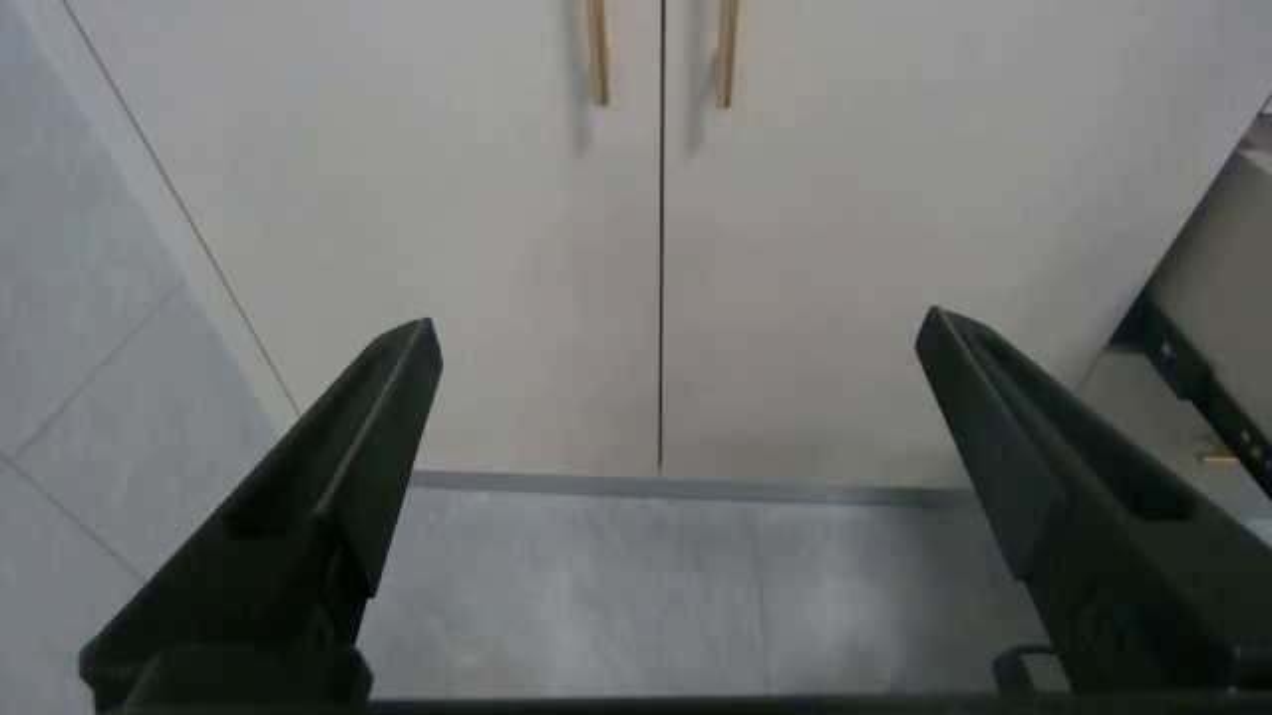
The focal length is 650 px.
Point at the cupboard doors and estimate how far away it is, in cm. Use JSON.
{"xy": [897, 219], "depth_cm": 53.4}
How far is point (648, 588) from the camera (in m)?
0.839
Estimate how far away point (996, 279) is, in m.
0.569
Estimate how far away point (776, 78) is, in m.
0.460
